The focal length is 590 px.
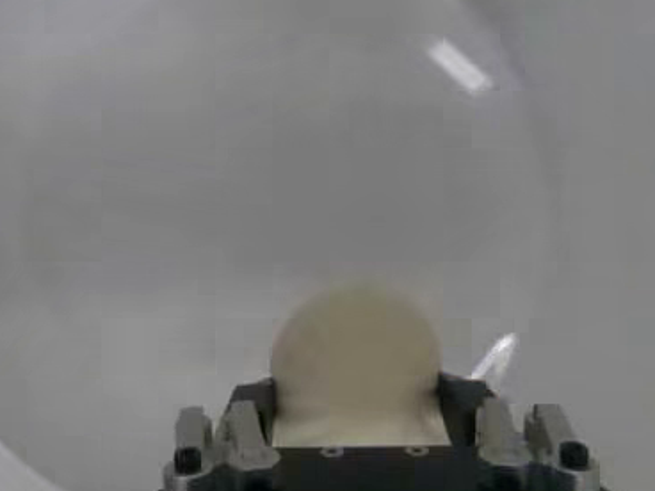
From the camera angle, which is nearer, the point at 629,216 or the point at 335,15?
the point at 335,15

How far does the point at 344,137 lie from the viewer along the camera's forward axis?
1.036 feet

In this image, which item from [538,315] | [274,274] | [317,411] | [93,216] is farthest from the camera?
[538,315]

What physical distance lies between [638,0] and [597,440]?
28.4cm

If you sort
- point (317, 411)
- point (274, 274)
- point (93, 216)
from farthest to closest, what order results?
1. point (274, 274)
2. point (93, 216)
3. point (317, 411)

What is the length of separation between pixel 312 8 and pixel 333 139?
67mm

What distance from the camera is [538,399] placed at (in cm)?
36.4

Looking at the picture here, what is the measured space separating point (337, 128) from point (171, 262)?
11.1cm

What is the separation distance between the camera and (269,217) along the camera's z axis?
307 millimetres

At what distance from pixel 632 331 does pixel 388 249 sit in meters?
0.186

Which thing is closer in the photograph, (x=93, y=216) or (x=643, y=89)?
(x=93, y=216)

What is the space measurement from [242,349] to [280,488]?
0.161 m

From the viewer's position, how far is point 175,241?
294 mm

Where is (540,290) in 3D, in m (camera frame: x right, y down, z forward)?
(0.129, 0.028, 0.353)

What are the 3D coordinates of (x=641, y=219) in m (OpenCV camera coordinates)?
(0.206, -0.017, 0.380)

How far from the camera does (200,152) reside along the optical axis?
29.5 centimetres

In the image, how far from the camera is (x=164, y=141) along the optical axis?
0.951ft

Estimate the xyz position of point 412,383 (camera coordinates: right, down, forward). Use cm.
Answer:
(3.2, 5.2, 22.0)

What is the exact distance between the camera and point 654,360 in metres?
0.390

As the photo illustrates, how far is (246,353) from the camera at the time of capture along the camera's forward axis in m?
0.306

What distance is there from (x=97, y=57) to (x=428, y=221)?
189 mm

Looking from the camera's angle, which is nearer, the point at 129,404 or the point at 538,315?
the point at 129,404

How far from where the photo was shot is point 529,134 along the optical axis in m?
0.339
